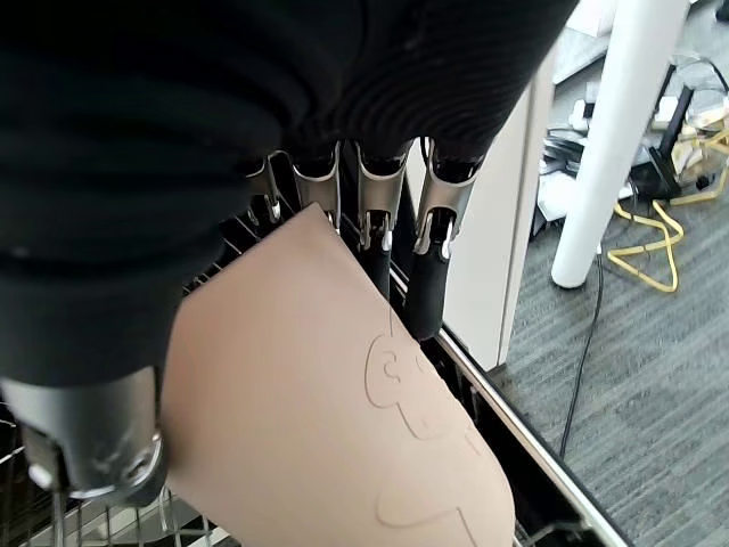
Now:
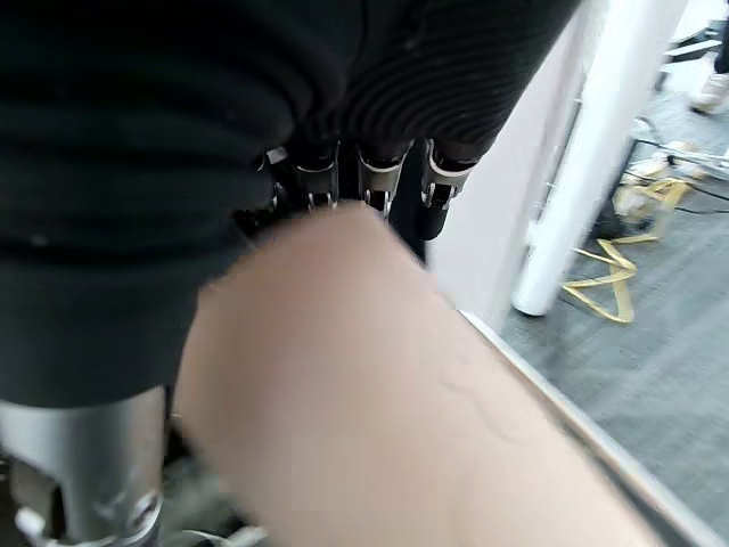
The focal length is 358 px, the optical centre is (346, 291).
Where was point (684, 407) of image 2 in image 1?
out of view
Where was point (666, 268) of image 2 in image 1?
[728, 229]
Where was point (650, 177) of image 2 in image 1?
[711, 127]
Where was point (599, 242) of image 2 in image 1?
[654, 204]
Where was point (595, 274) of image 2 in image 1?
[646, 239]
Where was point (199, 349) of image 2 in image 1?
hidden
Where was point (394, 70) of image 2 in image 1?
on the gripper
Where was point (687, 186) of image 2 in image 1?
out of view
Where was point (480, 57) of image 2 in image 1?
on the gripper
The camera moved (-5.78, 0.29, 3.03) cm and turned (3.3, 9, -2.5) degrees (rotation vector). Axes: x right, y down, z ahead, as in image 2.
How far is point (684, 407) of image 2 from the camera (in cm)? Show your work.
Match in image 1: out of view, so can't triangulate
Depth ~ 59.2 cm
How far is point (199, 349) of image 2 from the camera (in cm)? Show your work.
Match in image 1: hidden, so can't triangulate
Depth ~ 10.7 cm
